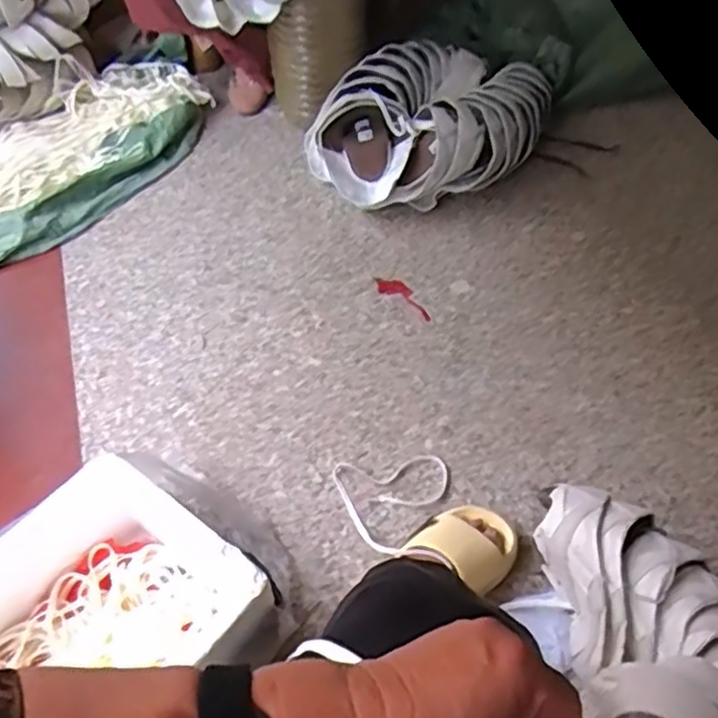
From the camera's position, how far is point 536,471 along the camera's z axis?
0.95 meters

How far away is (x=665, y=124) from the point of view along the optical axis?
146.5 cm

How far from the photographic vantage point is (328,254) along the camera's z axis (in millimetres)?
1223

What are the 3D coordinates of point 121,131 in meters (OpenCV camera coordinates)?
(-0.464, -0.445, 1.381)

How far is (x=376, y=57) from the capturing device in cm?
130.4

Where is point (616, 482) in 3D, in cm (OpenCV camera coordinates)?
(34.0, 16.3, 93.2)

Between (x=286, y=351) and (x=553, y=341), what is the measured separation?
41.3cm

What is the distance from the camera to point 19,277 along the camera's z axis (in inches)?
48.51

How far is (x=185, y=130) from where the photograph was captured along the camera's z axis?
140.9 centimetres

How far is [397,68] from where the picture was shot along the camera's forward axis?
128.7 centimetres

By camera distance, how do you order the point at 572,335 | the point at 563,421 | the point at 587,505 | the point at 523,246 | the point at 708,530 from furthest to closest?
1. the point at 523,246
2. the point at 572,335
3. the point at 563,421
4. the point at 708,530
5. the point at 587,505

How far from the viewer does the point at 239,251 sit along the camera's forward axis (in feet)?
4.05

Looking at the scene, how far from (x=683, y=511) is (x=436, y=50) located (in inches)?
36.19

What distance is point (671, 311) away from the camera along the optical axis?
3.678 feet

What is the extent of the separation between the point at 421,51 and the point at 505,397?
69.5cm

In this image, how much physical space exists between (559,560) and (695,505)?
0.26 meters

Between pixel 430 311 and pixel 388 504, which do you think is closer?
pixel 388 504

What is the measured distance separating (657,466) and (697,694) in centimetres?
63.4

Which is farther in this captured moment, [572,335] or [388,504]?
[572,335]

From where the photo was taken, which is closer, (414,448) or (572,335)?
(414,448)

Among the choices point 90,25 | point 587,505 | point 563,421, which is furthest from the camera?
point 90,25

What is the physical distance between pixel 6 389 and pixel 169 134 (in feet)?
2.00

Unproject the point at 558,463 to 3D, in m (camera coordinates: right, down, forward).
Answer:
(0.269, 0.140, 0.955)
